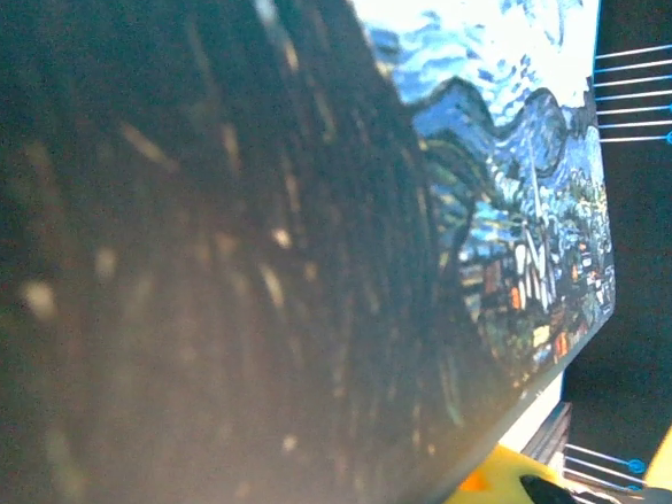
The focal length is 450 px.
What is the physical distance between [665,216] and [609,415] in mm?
274

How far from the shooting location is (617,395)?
1.938 ft

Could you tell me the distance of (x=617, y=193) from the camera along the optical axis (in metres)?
0.58

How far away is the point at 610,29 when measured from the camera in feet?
1.92

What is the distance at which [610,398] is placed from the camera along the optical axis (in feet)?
1.95

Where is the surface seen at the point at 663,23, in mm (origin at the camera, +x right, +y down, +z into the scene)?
(405, -283, 551)

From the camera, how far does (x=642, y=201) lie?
56.7 cm

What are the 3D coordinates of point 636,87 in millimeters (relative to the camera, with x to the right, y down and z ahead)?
(386, -210, 568)

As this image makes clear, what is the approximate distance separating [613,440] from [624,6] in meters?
0.57

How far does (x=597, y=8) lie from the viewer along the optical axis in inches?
21.35

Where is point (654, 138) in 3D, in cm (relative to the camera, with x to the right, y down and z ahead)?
(40.2, -14.3, 55.8)

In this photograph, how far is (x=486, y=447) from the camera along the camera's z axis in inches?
2.68

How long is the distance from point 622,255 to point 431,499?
2.106 feet

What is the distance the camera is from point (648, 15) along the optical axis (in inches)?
22.05

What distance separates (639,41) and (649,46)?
0.01 meters

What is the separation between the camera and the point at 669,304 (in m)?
0.55
